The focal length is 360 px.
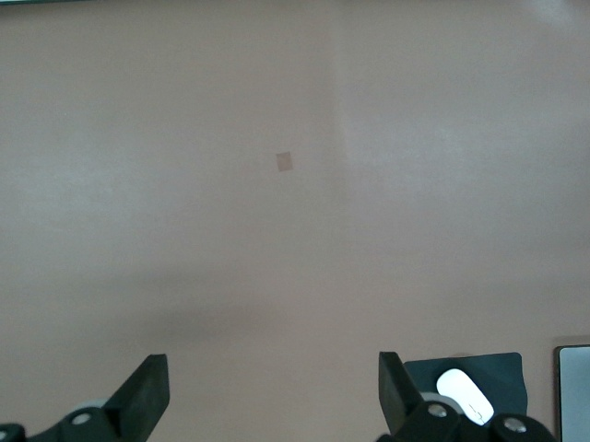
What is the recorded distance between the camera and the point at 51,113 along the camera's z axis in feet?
1.903

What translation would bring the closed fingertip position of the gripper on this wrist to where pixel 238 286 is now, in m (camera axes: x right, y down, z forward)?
(-0.089, 0.041, 0.432)

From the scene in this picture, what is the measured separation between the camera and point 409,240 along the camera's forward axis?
59.2 centimetres

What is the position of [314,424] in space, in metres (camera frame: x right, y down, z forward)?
(0.029, 0.342, 0.609)

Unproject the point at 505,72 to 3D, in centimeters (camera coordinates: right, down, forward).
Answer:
(33.8, -24.9, 57.6)

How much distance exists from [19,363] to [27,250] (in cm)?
19.3

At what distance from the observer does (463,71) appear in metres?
0.576

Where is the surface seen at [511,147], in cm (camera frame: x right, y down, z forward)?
(35.1, -12.7, 58.4)

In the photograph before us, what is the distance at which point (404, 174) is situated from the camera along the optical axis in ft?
1.924

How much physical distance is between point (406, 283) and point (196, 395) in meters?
0.403

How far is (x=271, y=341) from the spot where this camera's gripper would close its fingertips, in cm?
45.8

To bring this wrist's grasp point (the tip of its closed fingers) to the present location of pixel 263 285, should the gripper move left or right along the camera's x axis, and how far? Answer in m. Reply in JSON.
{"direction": "left", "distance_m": 0.047}

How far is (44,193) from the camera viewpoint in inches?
23.13

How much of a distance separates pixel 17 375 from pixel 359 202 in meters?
0.647

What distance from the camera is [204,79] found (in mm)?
577

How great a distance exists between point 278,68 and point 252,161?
0.156 m

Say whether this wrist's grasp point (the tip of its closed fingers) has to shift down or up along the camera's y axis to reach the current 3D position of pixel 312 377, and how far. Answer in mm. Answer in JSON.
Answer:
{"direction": "down", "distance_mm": 196}

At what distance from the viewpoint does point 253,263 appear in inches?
23.40

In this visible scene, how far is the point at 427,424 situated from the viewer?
9.8 cm

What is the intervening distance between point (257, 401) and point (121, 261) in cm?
33.0

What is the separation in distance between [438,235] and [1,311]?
744 millimetres

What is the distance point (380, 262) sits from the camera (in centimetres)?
59.4
